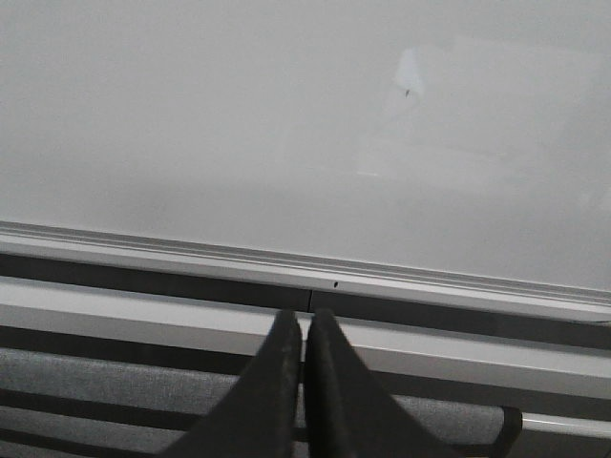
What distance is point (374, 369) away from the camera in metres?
0.279

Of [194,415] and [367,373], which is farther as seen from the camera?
[194,415]

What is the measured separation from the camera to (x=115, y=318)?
27.9 cm

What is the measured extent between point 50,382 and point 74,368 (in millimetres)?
18

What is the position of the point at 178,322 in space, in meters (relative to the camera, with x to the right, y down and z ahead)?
(-0.076, 0.067, 0.280)

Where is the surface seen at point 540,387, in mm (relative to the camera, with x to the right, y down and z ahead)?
(135, 102, 273)

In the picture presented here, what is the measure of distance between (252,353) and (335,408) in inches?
8.88

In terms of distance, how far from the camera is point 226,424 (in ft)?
0.223

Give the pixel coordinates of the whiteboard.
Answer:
(240, 114)

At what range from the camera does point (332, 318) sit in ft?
0.343

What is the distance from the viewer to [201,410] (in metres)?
0.303

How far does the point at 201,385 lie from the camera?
29.3cm

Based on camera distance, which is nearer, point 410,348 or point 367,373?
point 367,373

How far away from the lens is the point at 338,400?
75 mm

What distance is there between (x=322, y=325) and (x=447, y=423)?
0.236m

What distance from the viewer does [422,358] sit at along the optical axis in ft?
0.896

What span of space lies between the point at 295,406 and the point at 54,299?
0.860ft
